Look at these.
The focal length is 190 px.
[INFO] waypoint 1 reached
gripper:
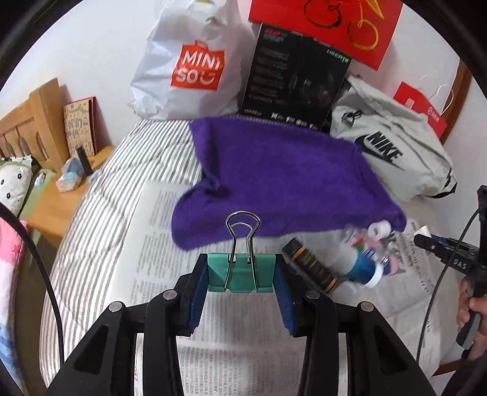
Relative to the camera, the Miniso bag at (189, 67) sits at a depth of 24.1 centimeters.
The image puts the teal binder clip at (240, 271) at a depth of 10.8 centimeters.
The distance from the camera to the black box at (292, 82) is 32.5 centimeters.
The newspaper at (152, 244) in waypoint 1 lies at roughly 18.4 centimeters from the camera.
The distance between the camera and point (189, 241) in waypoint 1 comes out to 18.5 centimeters.
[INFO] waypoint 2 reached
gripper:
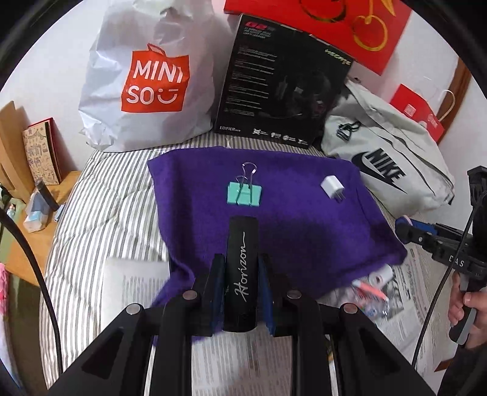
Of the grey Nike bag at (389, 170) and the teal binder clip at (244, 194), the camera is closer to the teal binder clip.
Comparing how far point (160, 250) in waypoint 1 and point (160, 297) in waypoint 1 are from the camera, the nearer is point (160, 297) in waypoint 1.
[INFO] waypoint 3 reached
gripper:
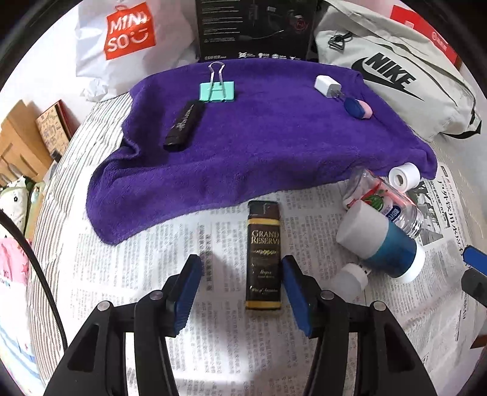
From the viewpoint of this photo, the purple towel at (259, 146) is 16.3 centimeters away.
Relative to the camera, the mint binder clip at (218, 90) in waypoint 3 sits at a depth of 19.0 centimeters.
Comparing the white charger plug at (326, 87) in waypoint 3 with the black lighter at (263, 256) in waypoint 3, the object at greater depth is the white charger plug.
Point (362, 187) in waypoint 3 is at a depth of 11.3 centimeters.
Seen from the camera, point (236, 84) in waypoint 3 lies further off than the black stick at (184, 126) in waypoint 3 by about 5.3 centimeters.
